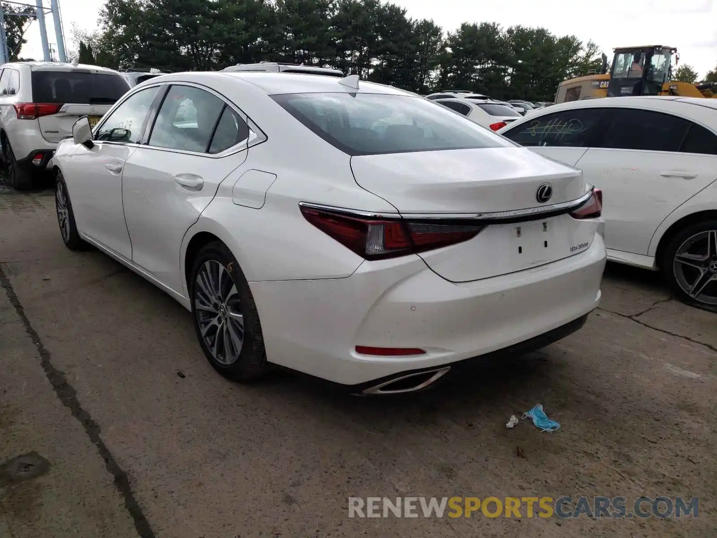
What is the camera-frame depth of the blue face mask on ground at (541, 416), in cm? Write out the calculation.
Edge pixels: (530, 408), (552, 432)
Actual size parallel to the image plane ≈ 15.0 cm
Size in pixels = √((552 − 530)² + (432 − 408)²) = 33 px
Focal length ≈ 580 px
Depth = focal length × actual size / size in pixels = 580 × 15.0 / 33 = 263.6 cm
